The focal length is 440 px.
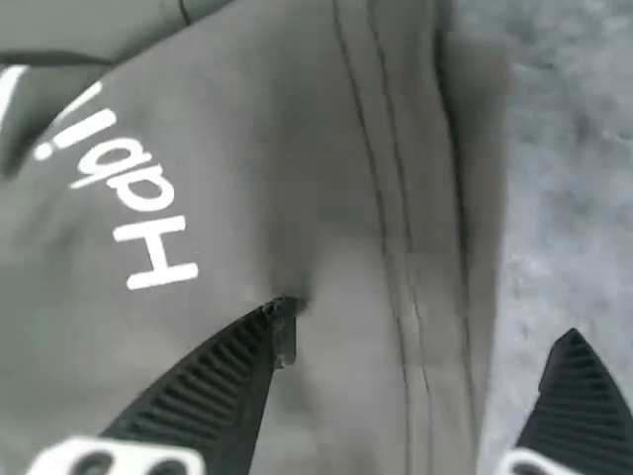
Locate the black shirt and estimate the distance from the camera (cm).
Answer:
(246,148), 12.3 cm

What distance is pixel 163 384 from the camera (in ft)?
0.30

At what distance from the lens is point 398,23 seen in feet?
0.36

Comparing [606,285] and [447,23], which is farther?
[606,285]

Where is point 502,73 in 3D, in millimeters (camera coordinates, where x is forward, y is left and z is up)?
(116, -46, 42)

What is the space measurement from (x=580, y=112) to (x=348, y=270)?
0.08m

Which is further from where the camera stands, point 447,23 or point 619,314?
point 619,314

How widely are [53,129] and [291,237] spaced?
0.07 meters

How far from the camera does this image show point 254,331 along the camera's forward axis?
11.4 centimetres

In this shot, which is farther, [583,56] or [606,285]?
[606,285]

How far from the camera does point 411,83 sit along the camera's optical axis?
115 mm

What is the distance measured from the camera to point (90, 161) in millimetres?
128

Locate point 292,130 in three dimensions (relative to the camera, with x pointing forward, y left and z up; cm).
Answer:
(12.0, 0.9, 2.9)

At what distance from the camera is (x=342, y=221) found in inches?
5.12

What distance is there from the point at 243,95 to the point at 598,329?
136 millimetres

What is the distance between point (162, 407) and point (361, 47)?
93 mm

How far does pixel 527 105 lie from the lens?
12.1cm

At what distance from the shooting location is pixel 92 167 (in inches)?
5.05
